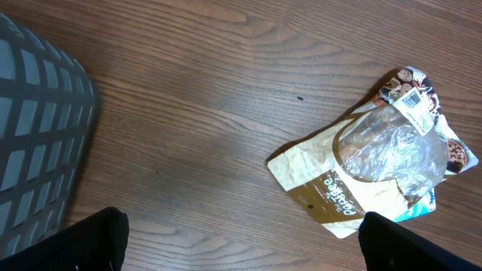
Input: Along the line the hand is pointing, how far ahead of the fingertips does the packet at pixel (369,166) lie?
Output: 166 mm.
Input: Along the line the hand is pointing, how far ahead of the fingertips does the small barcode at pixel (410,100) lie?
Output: 206 mm.
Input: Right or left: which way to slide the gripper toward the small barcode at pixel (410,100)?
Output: Right.
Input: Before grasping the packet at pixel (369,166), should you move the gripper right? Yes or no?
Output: Yes.
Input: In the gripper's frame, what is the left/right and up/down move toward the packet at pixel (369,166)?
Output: Right 147 mm, then down 82 mm.
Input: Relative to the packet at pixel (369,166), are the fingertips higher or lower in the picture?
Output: Lower.
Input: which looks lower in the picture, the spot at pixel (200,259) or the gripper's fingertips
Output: The spot at pixel (200,259).
